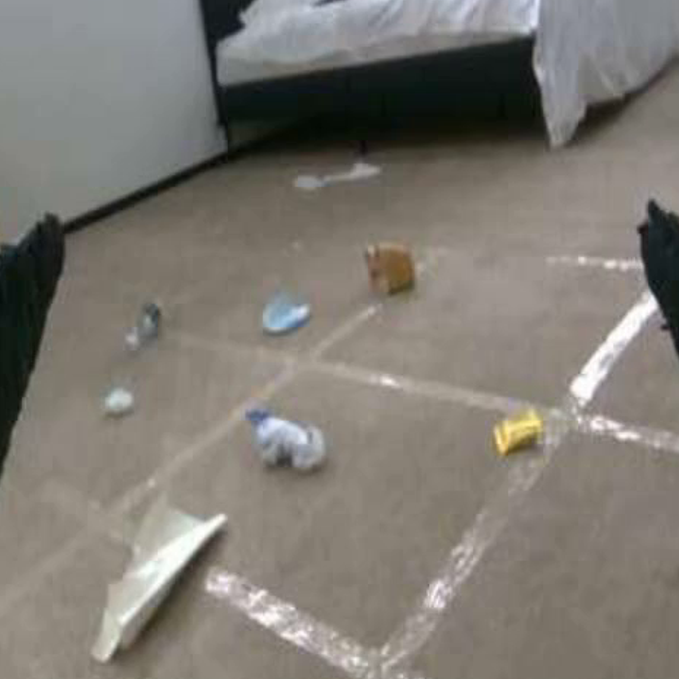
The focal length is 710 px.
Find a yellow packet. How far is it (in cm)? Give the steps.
Location: (519, 432)
Edges: (494, 443), (542, 422)
Size in pixels = sqrt((542 - 494)^2 + (443 - 422)^2) = 52 px
Real size: about 8.3 cm
Depth = focal length * real size / size in pixels = 710 * 8.3 / 52 = 113.3 cm
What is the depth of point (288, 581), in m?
1.03
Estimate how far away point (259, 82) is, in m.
3.84
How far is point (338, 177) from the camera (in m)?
3.15
